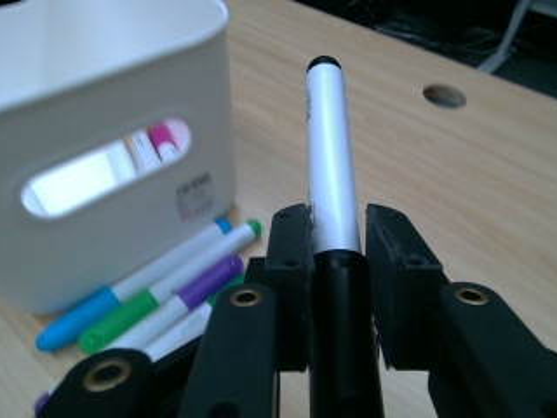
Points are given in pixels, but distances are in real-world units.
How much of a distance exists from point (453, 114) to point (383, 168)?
0.13 meters

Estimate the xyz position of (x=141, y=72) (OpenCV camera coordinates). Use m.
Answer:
(-0.059, -0.059, 0.168)

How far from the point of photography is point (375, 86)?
0.42 m

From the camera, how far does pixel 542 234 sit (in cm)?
29.0

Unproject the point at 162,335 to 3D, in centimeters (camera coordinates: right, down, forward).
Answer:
(-6.8, 7.5, 22.9)

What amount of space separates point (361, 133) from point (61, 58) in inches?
11.64

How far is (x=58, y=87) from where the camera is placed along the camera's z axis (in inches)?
5.93

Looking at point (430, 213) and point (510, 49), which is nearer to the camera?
point (430, 213)

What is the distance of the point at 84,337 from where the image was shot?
223mm

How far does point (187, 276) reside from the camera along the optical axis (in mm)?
252

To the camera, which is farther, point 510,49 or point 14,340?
point 510,49

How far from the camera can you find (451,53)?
70.66 inches

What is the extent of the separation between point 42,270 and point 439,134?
0.35 m

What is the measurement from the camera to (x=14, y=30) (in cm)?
34.1

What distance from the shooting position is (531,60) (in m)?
1.78

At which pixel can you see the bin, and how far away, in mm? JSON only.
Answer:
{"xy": [101, 114], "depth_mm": 169}

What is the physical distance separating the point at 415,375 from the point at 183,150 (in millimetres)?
191

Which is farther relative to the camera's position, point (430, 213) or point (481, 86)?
point (481, 86)
